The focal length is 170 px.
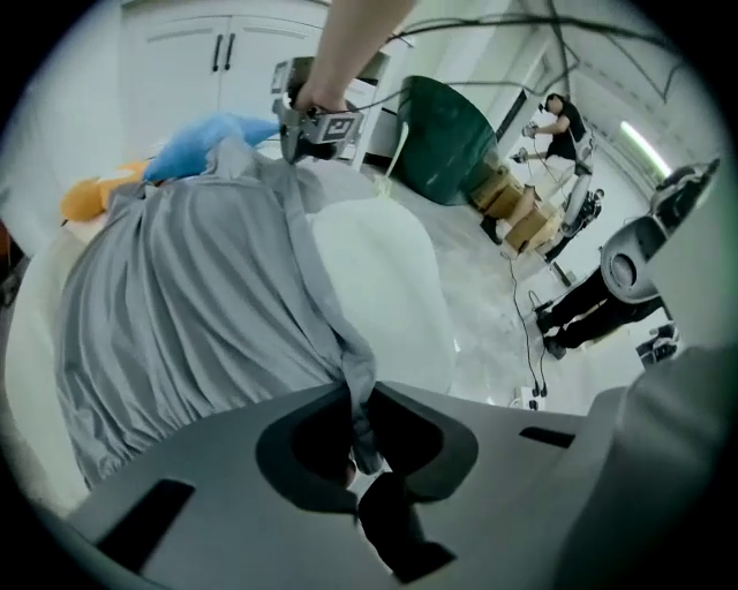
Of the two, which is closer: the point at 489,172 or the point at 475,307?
the point at 475,307

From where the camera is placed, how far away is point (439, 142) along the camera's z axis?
0.77 meters

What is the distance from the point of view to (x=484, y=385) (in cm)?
45.1

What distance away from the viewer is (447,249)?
809mm

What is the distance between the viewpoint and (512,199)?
1.31 m

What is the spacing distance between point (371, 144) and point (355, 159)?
1.530ft

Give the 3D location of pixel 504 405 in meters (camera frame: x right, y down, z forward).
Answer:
(0.464, 0.362, 0.433)

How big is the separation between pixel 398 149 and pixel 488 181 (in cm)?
134.8

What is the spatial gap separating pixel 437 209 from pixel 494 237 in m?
0.57

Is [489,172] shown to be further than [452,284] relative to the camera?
Yes

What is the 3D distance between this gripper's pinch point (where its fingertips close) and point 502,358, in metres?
0.68

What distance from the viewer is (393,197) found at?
36.75 inches

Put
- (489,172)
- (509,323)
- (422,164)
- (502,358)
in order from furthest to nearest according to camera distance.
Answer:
(489,172) → (422,164) → (509,323) → (502,358)

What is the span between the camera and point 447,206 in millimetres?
1205

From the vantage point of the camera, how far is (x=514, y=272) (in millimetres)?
1018

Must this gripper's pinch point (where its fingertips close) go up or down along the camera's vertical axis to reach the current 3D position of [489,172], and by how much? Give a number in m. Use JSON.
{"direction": "up", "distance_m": 1.298}

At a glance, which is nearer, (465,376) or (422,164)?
(465,376)

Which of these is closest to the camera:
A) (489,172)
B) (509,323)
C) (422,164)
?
(509,323)

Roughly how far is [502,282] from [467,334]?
1.890ft

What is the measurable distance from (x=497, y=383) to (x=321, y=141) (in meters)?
0.78

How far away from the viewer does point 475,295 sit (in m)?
0.68

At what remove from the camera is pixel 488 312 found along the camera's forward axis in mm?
647

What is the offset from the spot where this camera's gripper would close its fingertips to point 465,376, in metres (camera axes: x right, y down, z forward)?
(0.287, 0.182, 0.339)

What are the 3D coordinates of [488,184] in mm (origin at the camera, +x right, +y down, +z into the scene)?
(1235, -1137, 1354)

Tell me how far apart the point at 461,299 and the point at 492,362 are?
263 millimetres

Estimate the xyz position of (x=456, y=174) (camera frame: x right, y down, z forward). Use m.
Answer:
(0.585, -0.799, 0.913)
